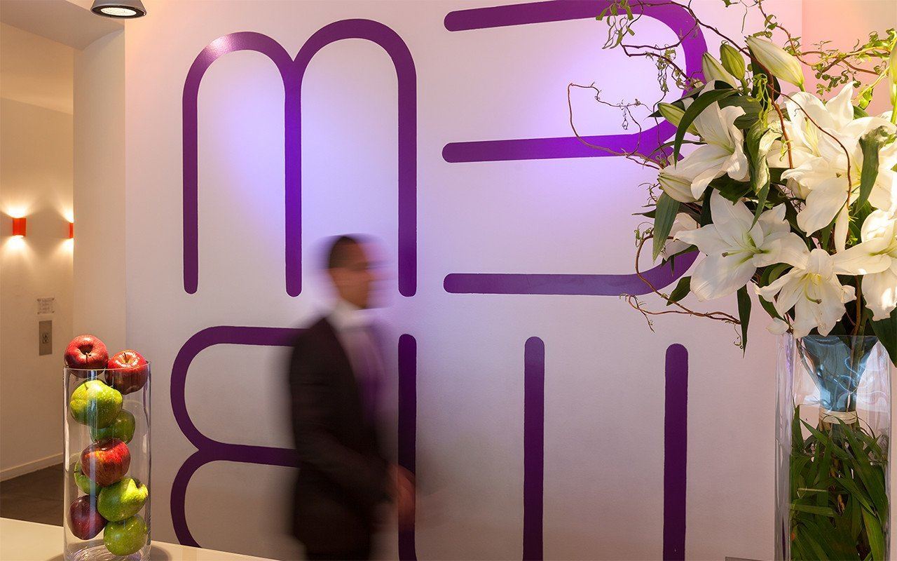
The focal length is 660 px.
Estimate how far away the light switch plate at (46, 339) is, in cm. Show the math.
Endpoints: (45, 319), (45, 355)
Real span ~ 30.5 cm
Span in the image = 355 - 319 = 36 px
Distance from the camera = focal length * real span / span in the image = 660 * 30.5 / 36 = 559.2 cm
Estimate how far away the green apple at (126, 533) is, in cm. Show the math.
Endpoints: (103, 536), (148, 536)
Real span ~ 8.1 cm
Span in the image = 148 - 103 = 45 px
Distance from the camera = focal length * real span / span in the image = 660 * 8.1 / 45 = 118.8 cm
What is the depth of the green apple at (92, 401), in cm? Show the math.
Endpoints: (68, 404), (122, 404)
Real span ~ 9.4 cm
Span in the image = 122 - 68 = 54 px
Distance from the camera = focal length * real span / span in the image = 660 * 9.4 / 54 = 114.9 cm
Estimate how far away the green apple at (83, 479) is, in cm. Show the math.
Endpoints: (74, 464), (99, 493)
Real span ~ 6.7 cm
Span in the image = sqrt((99 - 74)**2 + (493 - 464)**2) = 38 px
Distance from the camera = focal length * real span / span in the image = 660 * 6.7 / 38 = 116.4 cm
